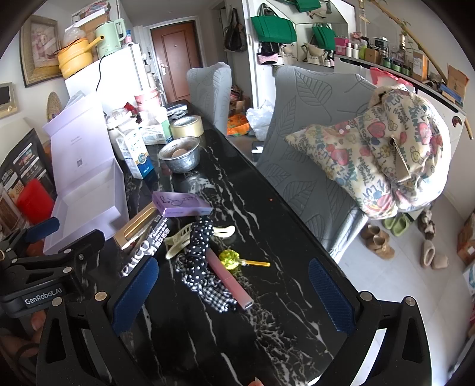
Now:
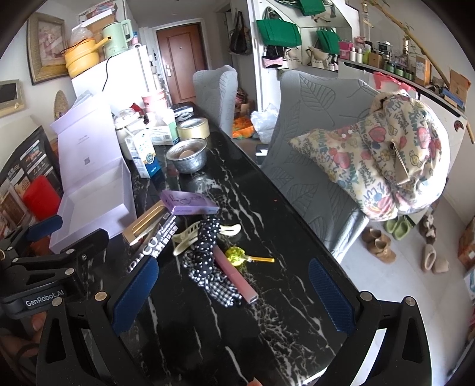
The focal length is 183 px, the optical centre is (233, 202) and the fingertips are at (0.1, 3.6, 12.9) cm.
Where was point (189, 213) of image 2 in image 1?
[181, 215]
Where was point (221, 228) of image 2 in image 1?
[214, 230]
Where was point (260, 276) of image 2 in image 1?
[255, 280]
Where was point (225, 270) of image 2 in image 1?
[219, 275]
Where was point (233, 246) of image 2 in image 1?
[227, 249]
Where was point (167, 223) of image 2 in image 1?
[158, 225]
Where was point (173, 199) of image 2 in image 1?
[164, 200]
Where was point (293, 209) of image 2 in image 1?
[289, 208]
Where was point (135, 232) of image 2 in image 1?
[126, 236]
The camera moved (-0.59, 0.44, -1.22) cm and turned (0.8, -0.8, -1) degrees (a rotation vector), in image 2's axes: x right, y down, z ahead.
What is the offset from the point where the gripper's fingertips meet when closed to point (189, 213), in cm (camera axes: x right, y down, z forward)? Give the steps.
In image 1: (181, 215)
Lens distortion: small
With the camera's turn undone = (181, 215) rotated by (-0.8, 0.8, 1) degrees = (183, 217)
Shift in x = 183 − 189 = -6 px, too small to triangulate
Depth by eye ≈ 28.0 cm
Right of the camera = (x − centre x) × depth ÷ focal length = (189 − 233) × 28.0 ÷ 183 = -6.7 cm
Down from the camera = (y − centre y) × depth ÷ focal length = (213 − 202) × 28.0 ÷ 183 = 1.7 cm
Offset = (right, down, depth) − fingertips = (-6.7, 1.7, 28.0) − (0.1, 3.6, 12.9) = (-6.8, -1.9, 15.1) cm
Between the fingers? no
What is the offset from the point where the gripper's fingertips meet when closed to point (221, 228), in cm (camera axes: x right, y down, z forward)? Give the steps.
In image 1: (214, 230)
Lens distortion: small
With the camera's turn undone = (214, 230) rotated by (-0.8, 0.8, 1) degrees = (216, 232)
Shift in x = 216 − 221 = -5 px, too small to triangulate
Depth by eye ≈ 28.3 cm
Right of the camera = (x − centre x) × depth ÷ focal length = (221 − 233) × 28.3 ÷ 183 = -1.9 cm
Down from the camera = (y − centre y) × depth ÷ focal length = (228 − 202) × 28.3 ÷ 183 = 4.0 cm
Offset = (right, down, depth) − fingertips = (-1.9, 4.0, 28.3) − (0.1, 3.6, 12.9) = (-2.0, 0.4, 15.4) cm
Between the fingers? no
